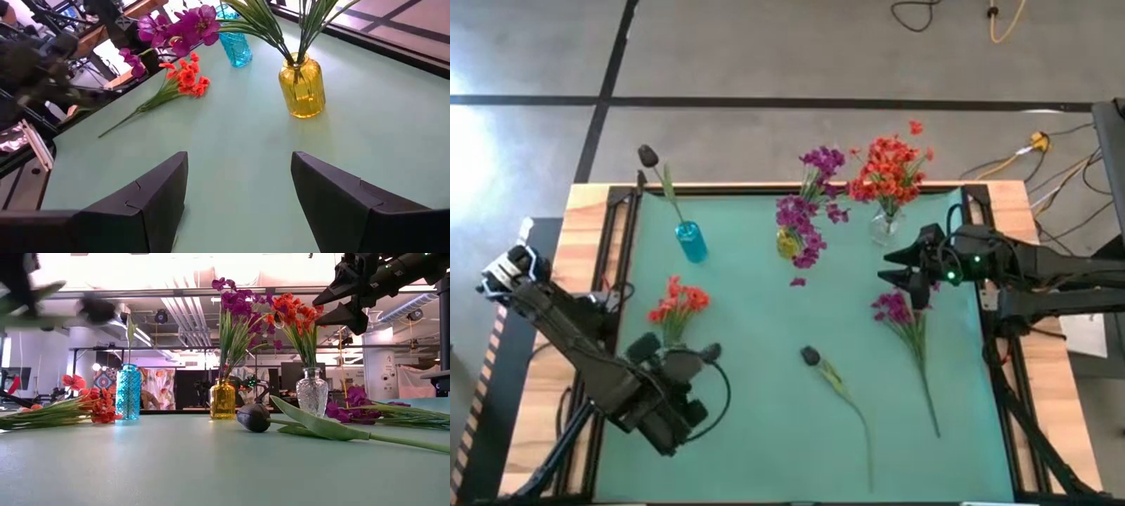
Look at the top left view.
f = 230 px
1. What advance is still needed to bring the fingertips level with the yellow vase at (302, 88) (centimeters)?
22.7 centimeters
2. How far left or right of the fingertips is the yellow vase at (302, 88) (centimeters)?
10.0 centimeters to the right
